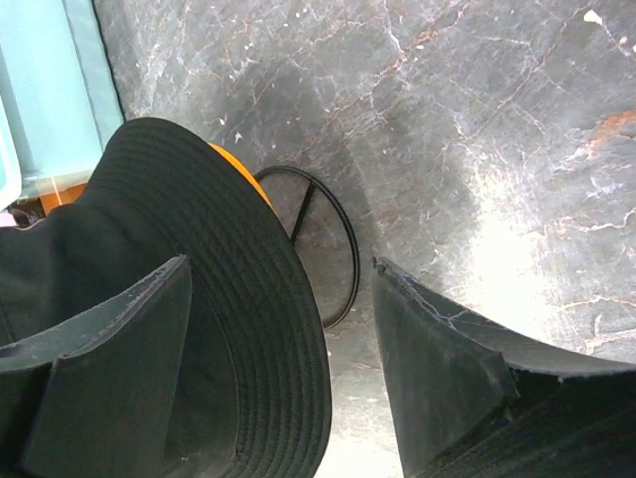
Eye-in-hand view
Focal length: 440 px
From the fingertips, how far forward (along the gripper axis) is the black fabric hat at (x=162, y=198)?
Roughly 86 mm ahead of the tips.

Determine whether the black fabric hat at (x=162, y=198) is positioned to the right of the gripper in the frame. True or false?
false

